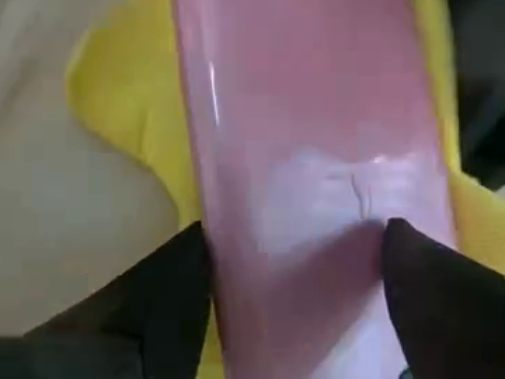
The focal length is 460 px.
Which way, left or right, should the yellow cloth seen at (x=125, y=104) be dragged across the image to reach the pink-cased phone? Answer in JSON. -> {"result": "right"}
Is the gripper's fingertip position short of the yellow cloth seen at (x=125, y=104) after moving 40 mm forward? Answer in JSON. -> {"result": false}
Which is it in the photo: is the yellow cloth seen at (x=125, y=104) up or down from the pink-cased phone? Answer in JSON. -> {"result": "up"}
